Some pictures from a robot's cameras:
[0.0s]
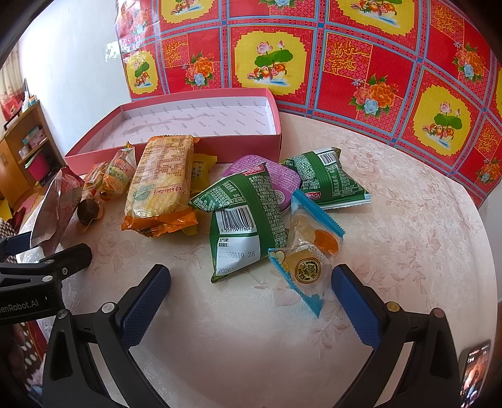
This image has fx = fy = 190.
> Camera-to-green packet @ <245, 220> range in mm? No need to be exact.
99
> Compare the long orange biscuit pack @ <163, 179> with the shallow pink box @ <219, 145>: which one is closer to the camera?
long orange biscuit pack
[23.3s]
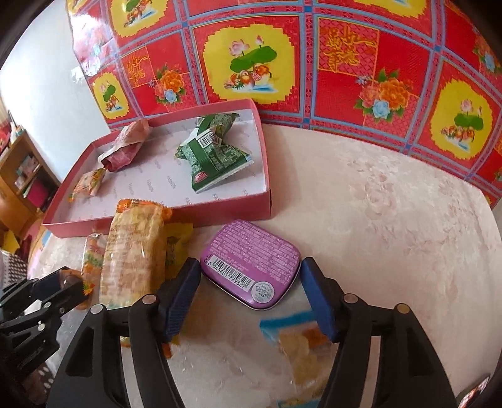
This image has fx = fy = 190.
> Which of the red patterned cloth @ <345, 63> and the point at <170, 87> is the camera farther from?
point at <170, 87>
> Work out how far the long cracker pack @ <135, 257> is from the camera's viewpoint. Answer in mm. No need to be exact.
93
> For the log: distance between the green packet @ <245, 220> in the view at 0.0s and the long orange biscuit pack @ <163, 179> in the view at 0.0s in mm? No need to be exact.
58
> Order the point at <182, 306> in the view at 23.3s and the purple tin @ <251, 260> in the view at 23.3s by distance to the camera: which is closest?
point at <182, 306> in the view at 23.3s
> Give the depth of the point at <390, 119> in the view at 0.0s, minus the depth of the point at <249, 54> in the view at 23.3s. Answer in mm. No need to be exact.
43
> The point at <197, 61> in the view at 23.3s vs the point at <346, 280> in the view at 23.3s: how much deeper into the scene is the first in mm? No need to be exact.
73
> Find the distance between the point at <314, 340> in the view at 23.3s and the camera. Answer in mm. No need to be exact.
86
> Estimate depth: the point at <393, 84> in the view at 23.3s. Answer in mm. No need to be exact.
136
